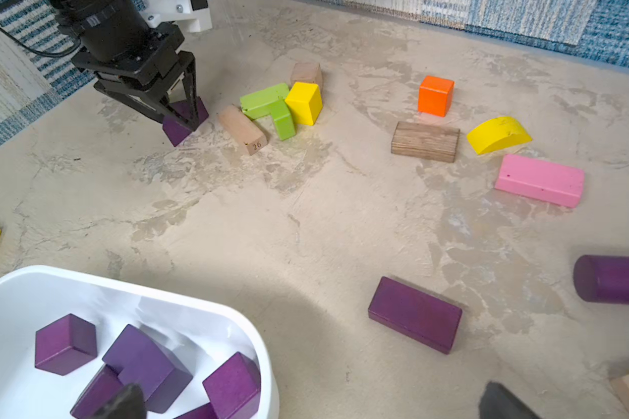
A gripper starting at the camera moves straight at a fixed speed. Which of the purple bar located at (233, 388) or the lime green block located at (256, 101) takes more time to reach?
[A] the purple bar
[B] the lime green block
[B] the lime green block
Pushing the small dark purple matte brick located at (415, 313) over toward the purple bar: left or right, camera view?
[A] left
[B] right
[A] left
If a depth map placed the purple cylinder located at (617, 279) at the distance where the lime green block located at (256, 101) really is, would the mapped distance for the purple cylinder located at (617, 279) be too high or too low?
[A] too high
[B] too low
[A] too high
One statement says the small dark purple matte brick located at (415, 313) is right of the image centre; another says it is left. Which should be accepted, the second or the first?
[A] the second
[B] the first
[B] the first
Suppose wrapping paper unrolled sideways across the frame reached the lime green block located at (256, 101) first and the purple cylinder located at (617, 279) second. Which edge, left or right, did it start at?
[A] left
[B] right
[A] left
